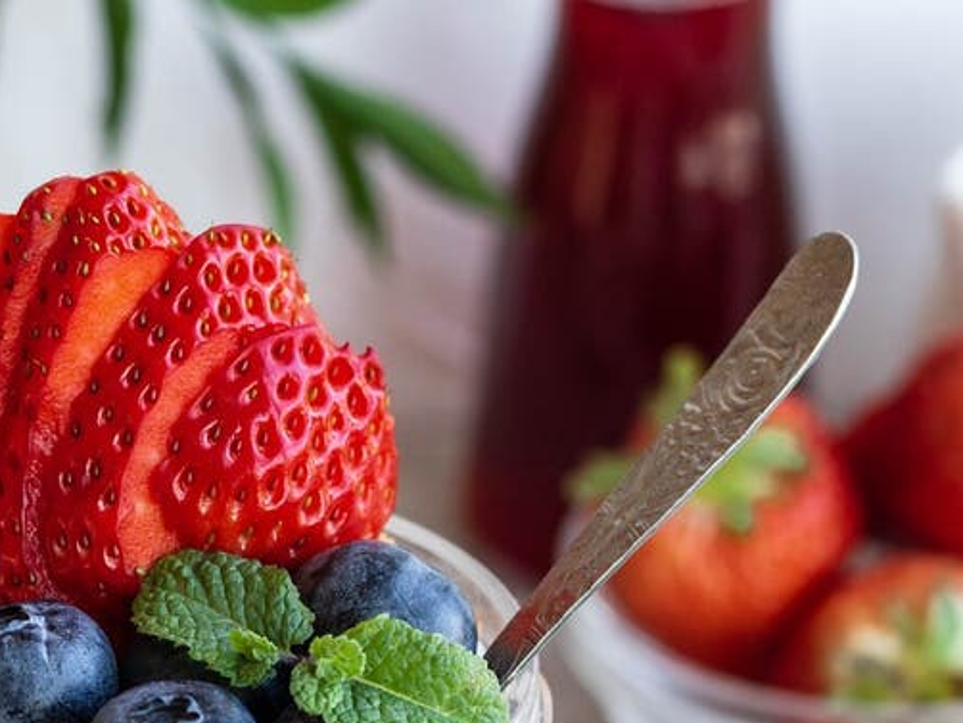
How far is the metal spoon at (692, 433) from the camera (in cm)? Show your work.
Edge pixels: (853, 242), (504, 687)
Real size across the line of sight ≈ 6.0 cm
Size in the image = √((853 − 504)² + (687 − 242)²) = 566 px
Focal length ≈ 4060 px
Distance from the camera = focal length × real size / size in the image = 4060 × 6.0 / 566 = 43.0 cm
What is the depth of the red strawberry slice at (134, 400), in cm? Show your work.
Edge pixels: (270, 233), (48, 576)
Real size across the line of sight ≈ 4.2 cm
Size in the image = √((270 − 48)² + (576 − 233)²) = 409 px
Distance from the camera = focal length × real size / size in the image = 4060 × 4.2 / 409 = 41.7 cm
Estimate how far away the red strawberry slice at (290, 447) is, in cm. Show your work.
Edge pixels: (155, 475), (398, 475)
Real size across the line of sight ≈ 2.5 cm
Size in the image = 398 − 155 = 243 px
Distance from the camera = focal length × real size / size in the image = 4060 × 2.5 / 243 = 41.8 cm
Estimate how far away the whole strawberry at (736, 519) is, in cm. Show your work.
Edge pixels: (803, 397), (683, 660)
Real size across the line of sight ≈ 4.8 cm
Size in the image = √((803 − 683)² + (660 − 397)²) = 289 px
Distance from the camera = focal length × real size / size in the image = 4060 × 4.8 / 289 = 67.4 cm
